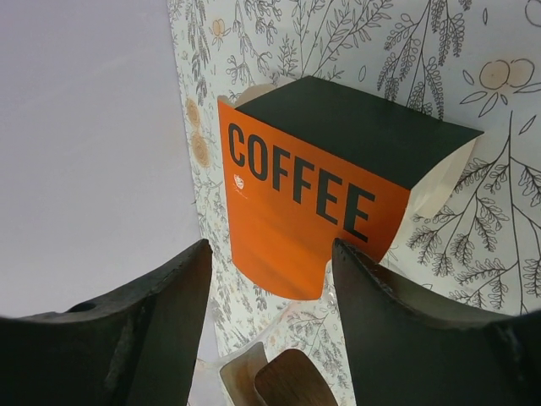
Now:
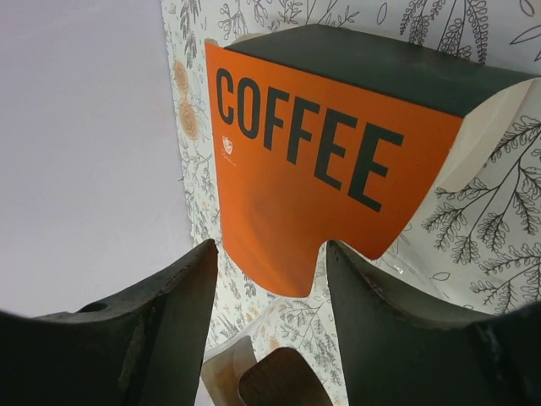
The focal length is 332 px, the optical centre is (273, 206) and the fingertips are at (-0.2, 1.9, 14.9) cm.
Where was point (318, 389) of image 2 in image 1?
[323, 387]
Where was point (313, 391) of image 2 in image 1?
[318, 386]
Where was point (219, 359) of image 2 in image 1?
[235, 363]
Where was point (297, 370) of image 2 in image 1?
[303, 369]
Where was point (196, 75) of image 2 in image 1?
[207, 112]
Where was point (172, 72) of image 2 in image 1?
[185, 108]
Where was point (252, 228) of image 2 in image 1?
[264, 250]
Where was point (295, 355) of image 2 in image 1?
[302, 357]
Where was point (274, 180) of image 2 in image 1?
[281, 211]
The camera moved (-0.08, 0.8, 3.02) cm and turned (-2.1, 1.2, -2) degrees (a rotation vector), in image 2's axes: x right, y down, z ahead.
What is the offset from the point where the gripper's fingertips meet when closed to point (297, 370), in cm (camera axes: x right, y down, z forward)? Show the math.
Match in image 1: (303, 369)
Lens distortion: small
With the camera's turn undone = (303, 369) rotated by (2.1, -1.2, 2) degrees = (290, 355)
Shift in y = 355 - 370 = -15 px
Pixels from centre = 355 - 206 = 149 px
Depth = (focal length * move down - pixels from centre * move ahead) / shift = (332 * 0.8 - 149 * 3.02) / (-15) = (265.6 - 449.98) / (-15) = -184.38 / (-15) = 12.3 cm
Right of the camera = (x - centre x) * depth / focal length = (297 - 273) * 12.3 / 332 = 0.9 cm
Down from the camera = (y - centre y) * depth / focal length = (370 - 206) * 12.3 / 332 = 6.1 cm
Offset = (right, down, depth) - fingertips = (0.9, 6.1, 12.3) - (-0.2, 1.9, 14.9) = (1.1, 4.2, -2.6) cm
Is that point where the fingertips would close? maybe
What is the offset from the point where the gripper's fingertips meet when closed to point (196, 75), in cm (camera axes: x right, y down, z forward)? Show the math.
Match in image 1: (207, 112)
Lens distortion: small
With the camera's turn undone = (207, 112) rotated by (2.1, -1.2, 2) degrees = (203, 96)
Shift in y = 96 - 75 = 21 px
Pixels from centre = 96 - 206 = -110 px
Depth = (focal length * move down - pixels from centre * move ahead) / shift = (332 * 0.8 - (-110) * 3.02) / 21 = (265.6 - (-332.2)) / 21 = 597.8 / 21 = 28.5 cm
Right of the camera = (x - centre x) * depth / focal length = (196 - 273) * 28.5 / 332 = -6.6 cm
Down from the camera = (y - centre y) * depth / focal length = (75 - 206) * 28.5 / 332 = -11.2 cm
Offset = (right, down, depth) - fingertips = (-6.6, -11.2, 28.5) - (-0.2, 1.9, 14.9) = (-6.4, -13.1, 13.6) cm
Is that point where the fingertips would close? no
